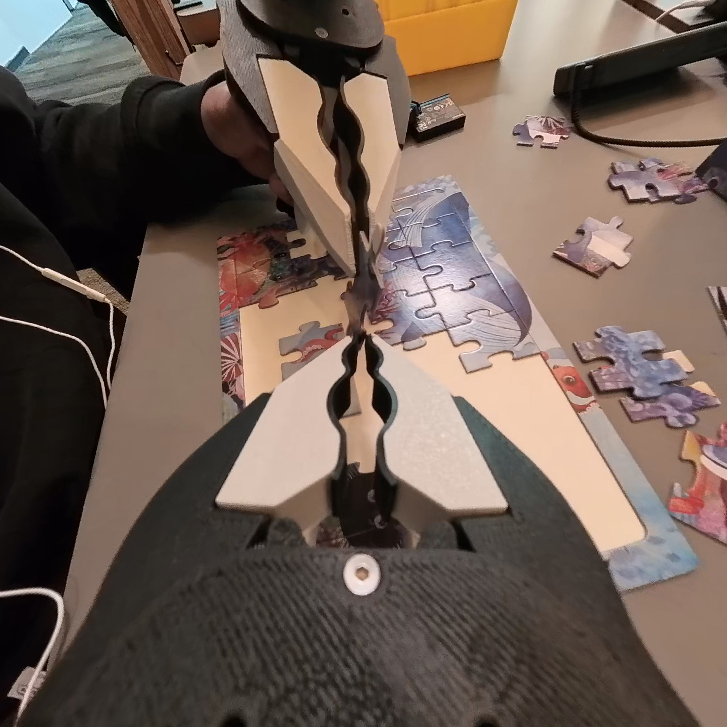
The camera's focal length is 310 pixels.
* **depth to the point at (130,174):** 260 millimeters
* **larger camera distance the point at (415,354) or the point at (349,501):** The point at (415,354)
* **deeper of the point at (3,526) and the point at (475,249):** The point at (475,249)
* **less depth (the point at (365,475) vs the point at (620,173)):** The point at (365,475)
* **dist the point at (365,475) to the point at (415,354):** 81 millimeters
